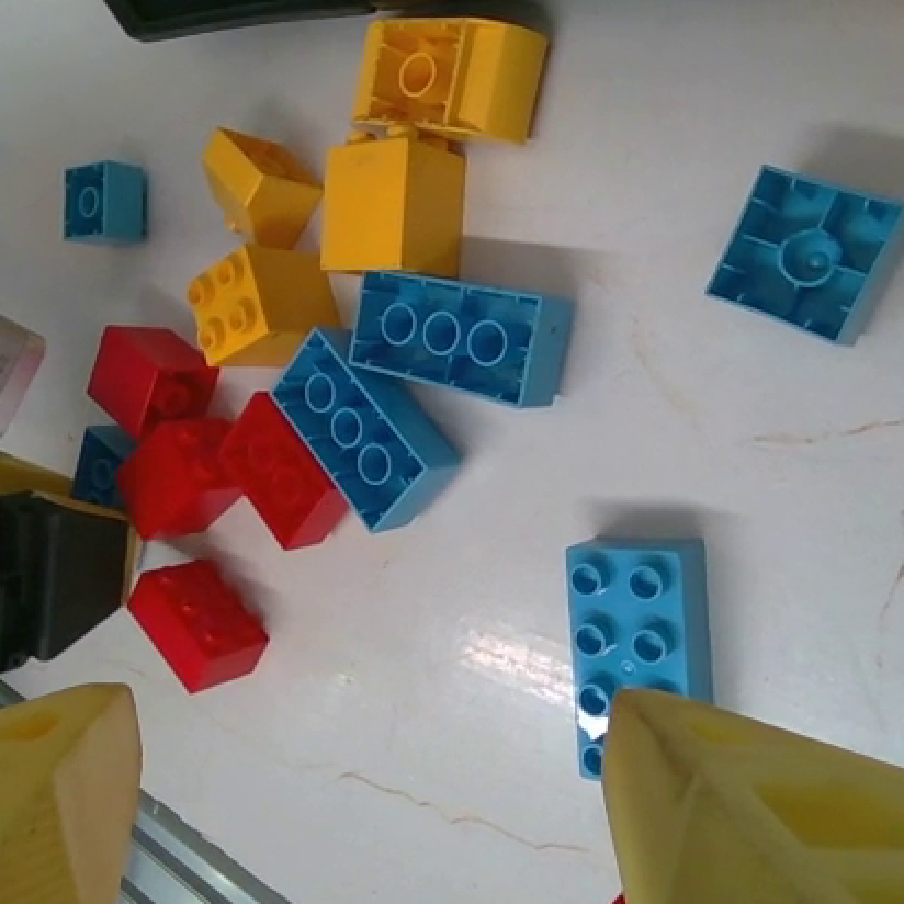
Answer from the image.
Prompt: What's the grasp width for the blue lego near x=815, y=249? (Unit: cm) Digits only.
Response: 3.4

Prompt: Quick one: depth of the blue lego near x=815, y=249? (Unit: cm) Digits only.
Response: 19.5

